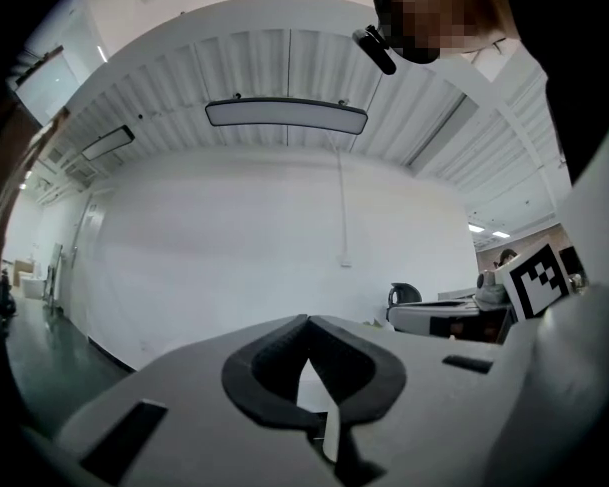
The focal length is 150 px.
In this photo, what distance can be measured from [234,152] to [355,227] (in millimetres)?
1571

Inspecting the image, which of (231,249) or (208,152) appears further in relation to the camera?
(208,152)

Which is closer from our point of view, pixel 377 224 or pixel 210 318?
pixel 210 318

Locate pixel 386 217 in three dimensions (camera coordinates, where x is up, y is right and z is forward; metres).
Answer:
(0.262, 0.820, 1.390)

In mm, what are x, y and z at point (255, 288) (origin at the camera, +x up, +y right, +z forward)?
(-347, -378, 1109)

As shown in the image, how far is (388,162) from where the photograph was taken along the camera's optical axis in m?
1.650

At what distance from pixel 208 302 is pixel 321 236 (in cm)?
107.5

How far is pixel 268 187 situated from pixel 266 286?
91.0cm

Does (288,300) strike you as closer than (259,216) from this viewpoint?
Yes

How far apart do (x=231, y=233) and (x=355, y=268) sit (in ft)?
3.582

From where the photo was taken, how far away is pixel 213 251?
116.5 centimetres

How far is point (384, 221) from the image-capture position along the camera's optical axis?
4.507ft

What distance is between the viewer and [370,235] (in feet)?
4.320

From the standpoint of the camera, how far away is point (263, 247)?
1.208m

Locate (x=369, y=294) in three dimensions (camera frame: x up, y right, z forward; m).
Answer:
(-0.424, 0.538, 1.158)

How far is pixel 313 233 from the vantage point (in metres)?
1.276

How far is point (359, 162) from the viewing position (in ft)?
5.209

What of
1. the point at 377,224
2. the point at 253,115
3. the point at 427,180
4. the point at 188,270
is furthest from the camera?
the point at 427,180

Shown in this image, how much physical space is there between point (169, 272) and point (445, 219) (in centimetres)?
306.1

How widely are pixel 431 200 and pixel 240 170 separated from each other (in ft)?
7.525

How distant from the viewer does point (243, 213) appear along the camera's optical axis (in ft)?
4.216

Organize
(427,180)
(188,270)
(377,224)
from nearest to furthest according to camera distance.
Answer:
(188,270)
(377,224)
(427,180)

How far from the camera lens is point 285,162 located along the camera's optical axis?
1.493 metres
